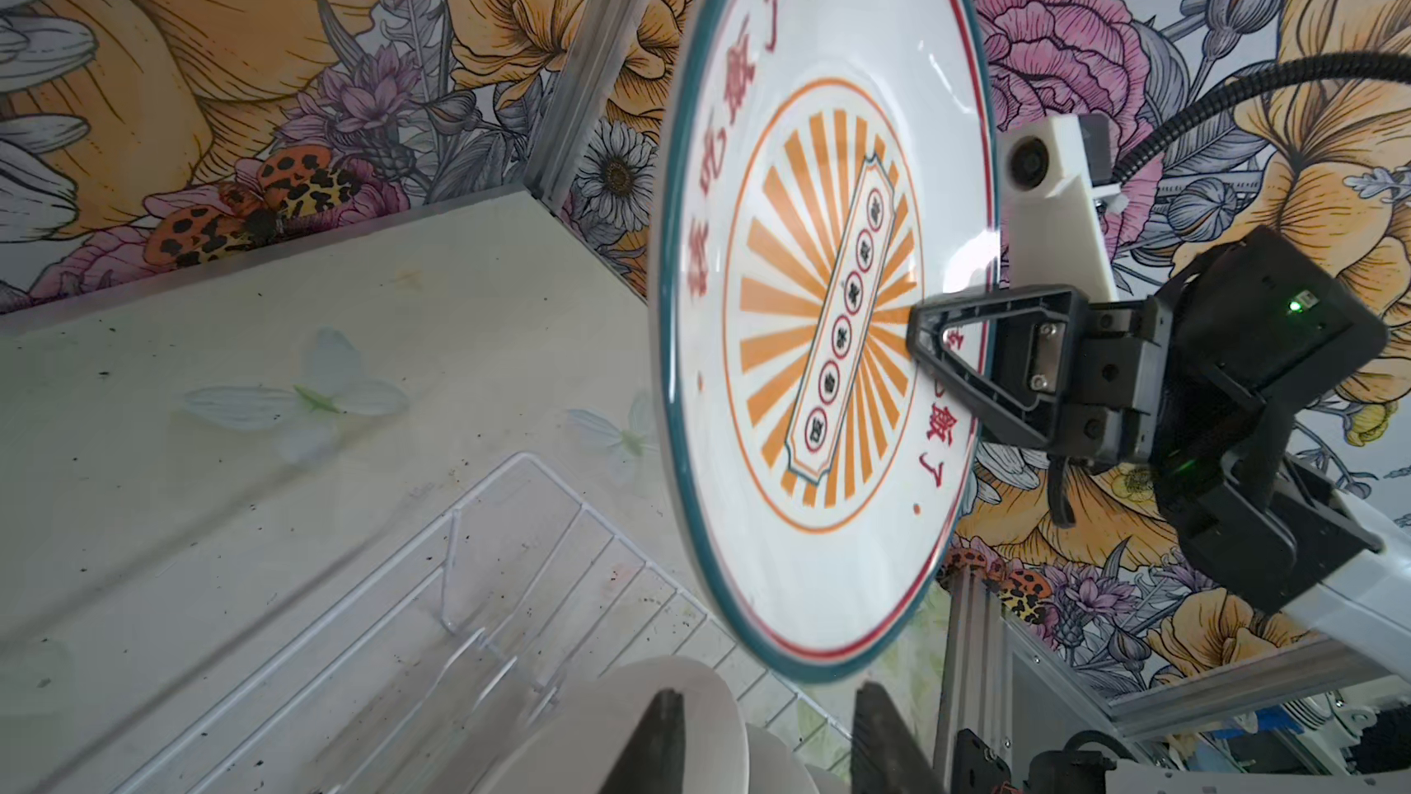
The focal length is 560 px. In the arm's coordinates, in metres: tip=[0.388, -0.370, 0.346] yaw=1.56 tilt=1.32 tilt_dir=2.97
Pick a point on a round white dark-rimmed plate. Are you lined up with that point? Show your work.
Round white dark-rimmed plate: pixel (827, 160)
Spot straight below the gripper: below the image
Offset right in the image: about -0.009 m
Offset up in the image: about 0.117 m
Image right, in the arm's axes = (cos(yaw), sin(yaw)) = (cos(1.56), sin(1.56)) = (0.011, 1.000)
Image up, in the arm's axes = (-sin(yaw), cos(yaw)) = (-1.000, 0.011)
Move = offset right * image right + offset up * image up = -0.009 * (0.011, 1.000) + 0.117 * (-1.000, 0.011) = (-0.117, -0.008) m
Target = tip + move = (0.388, -0.370) + (-0.117, -0.008) = (0.271, -0.378) m
Distance to move = sqrt((-0.117)^2 + (-0.008)^2) = 0.117 m
Lined up (within 0.02 m)? 0.117 >= 0.02, so no
